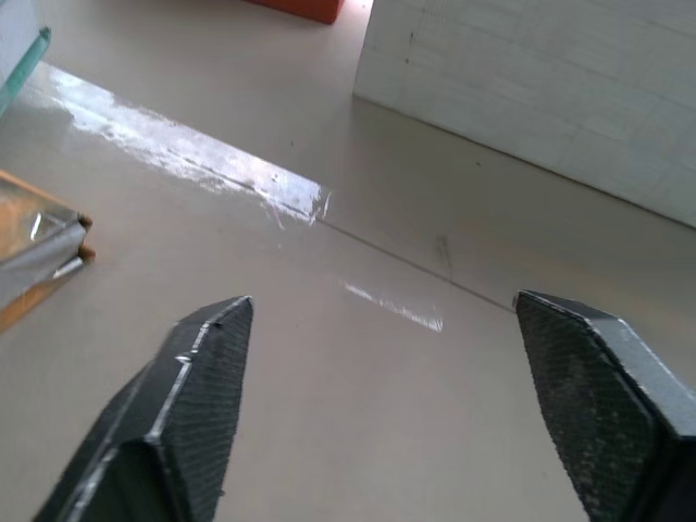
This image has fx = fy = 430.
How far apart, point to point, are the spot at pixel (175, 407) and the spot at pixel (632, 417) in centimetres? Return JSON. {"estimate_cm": 7}
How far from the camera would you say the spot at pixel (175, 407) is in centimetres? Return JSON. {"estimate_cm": 6}
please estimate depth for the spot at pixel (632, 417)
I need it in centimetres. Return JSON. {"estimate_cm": 6}
